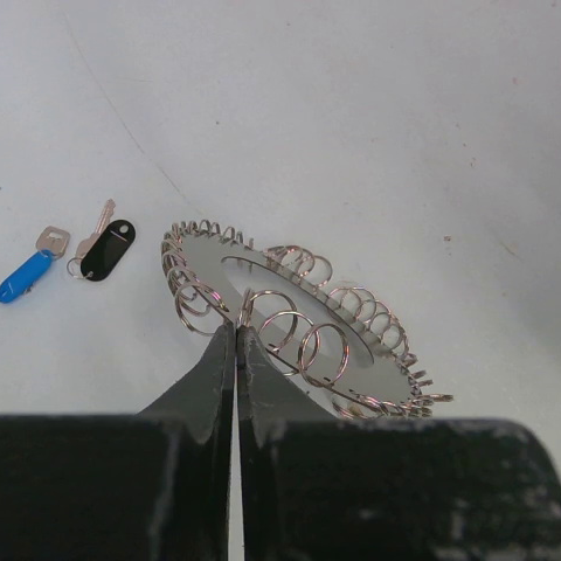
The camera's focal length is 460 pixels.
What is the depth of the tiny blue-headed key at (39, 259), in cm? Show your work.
Real span: about 6.4 cm
Endpoints: (5, 303), (63, 230)
Span in pixels = sqrt((63 - 5)^2 + (303 - 230)^2) = 93 px
Distance from the camera = focal length * real span / span in pixels = 460 * 6.4 / 93 = 31.7 cm
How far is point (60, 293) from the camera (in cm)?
31.1
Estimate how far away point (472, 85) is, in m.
0.321
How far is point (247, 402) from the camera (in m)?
0.087
